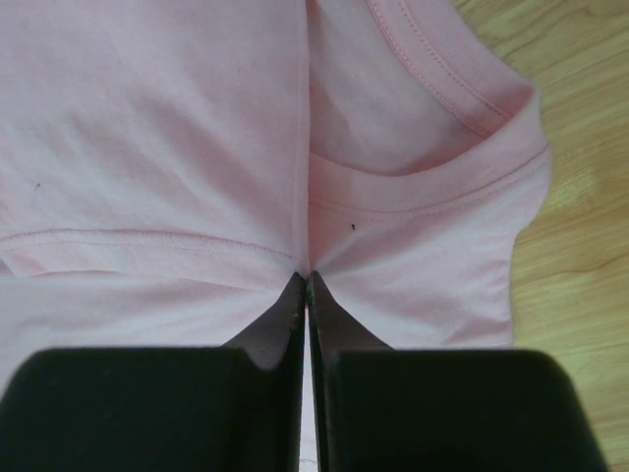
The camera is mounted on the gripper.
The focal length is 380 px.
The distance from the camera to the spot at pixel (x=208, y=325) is 8 inches.
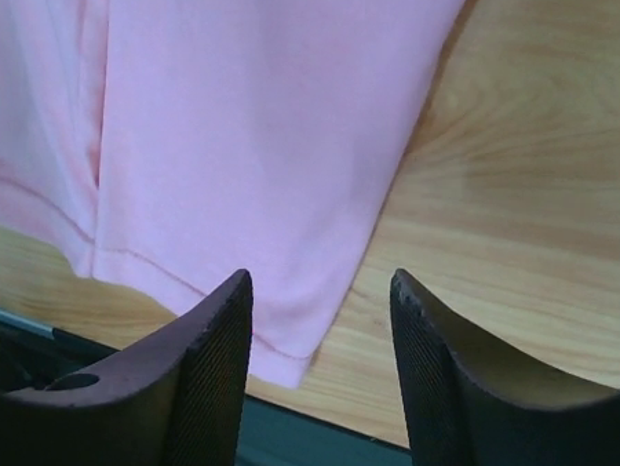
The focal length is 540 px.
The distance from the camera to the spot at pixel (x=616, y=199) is 6 inches.
